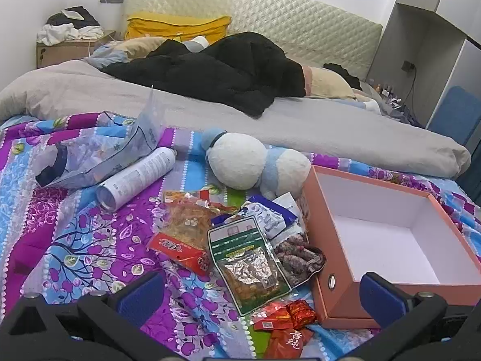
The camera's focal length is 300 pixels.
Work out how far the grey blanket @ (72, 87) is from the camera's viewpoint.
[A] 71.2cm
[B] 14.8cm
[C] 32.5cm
[A] 71.2cm
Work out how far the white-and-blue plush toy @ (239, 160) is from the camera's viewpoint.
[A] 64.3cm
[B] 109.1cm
[A] 64.3cm
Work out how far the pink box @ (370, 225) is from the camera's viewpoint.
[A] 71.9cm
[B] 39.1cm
[A] 71.9cm
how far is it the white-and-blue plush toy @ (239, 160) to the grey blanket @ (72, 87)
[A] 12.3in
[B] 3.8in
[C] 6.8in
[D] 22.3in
[D] 22.3in
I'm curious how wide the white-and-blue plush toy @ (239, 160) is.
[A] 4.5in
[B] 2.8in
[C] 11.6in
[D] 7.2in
[A] 4.5in
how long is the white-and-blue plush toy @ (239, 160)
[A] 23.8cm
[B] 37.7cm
[A] 23.8cm
